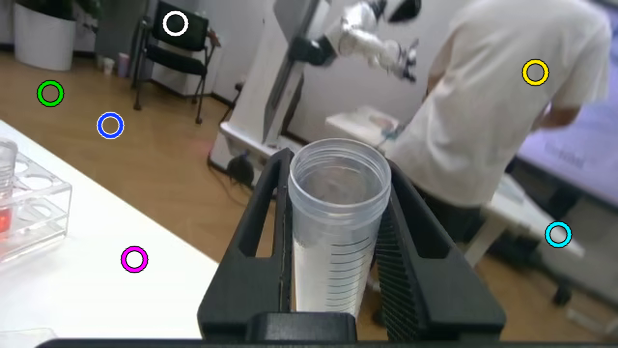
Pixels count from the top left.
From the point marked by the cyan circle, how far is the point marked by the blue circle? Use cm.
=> 260
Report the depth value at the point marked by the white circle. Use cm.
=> 266
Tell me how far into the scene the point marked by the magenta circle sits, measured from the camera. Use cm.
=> 38
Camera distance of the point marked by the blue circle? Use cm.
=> 210
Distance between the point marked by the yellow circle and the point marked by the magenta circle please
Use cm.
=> 107
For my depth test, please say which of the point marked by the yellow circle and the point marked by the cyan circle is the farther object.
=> point marked by the cyan circle
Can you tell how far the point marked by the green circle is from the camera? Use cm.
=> 215
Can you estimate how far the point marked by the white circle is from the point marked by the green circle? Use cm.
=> 110
